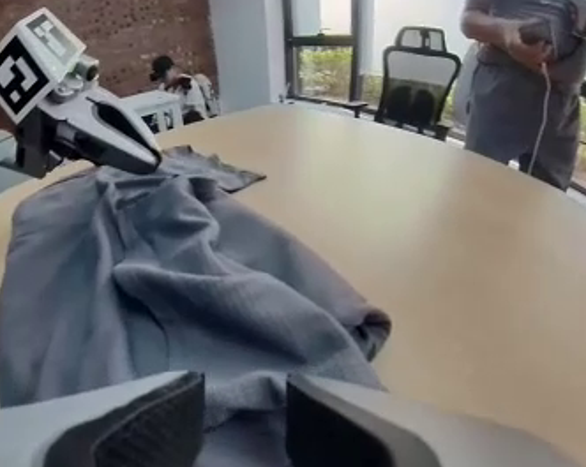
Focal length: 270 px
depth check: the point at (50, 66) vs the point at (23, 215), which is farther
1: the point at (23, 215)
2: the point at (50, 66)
1
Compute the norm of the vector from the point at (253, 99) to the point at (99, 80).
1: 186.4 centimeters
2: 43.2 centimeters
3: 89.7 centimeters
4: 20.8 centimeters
1
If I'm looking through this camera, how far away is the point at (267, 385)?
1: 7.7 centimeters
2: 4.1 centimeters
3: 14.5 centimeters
3
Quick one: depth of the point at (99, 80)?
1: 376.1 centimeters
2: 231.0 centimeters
2
